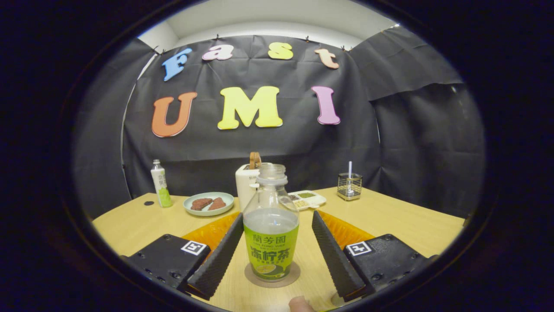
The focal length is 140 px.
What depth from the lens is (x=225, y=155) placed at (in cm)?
61.4

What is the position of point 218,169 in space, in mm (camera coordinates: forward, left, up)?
(602, 291, -58)

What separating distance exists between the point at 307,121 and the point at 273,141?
220 millimetres

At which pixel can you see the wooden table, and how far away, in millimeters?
(389, 221), 243 millimeters

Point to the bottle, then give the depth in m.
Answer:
(271, 225), 0.117 m

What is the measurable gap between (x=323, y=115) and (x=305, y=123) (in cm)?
14.1

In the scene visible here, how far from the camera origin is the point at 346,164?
762 mm

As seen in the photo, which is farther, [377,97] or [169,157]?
[377,97]

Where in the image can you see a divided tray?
(307, 198)

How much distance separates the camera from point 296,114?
2.297 ft

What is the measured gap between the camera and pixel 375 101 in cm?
79.8

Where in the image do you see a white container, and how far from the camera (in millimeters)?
(246, 184), 332 millimeters

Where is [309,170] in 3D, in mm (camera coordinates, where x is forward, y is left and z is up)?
(709, -146, -69)

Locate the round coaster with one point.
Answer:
(272,282)

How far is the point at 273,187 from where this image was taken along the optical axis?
14.0 centimetres

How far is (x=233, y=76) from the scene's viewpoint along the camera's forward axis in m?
0.639

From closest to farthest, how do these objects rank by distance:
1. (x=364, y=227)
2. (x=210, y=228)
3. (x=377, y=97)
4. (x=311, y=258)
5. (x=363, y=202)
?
(x=210, y=228) → (x=311, y=258) → (x=364, y=227) → (x=363, y=202) → (x=377, y=97)

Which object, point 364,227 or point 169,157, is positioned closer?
point 364,227

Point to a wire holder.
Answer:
(349, 185)

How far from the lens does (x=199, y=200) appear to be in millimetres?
448

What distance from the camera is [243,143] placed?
63.8cm

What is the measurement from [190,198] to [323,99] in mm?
899

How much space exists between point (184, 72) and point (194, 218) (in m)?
0.965
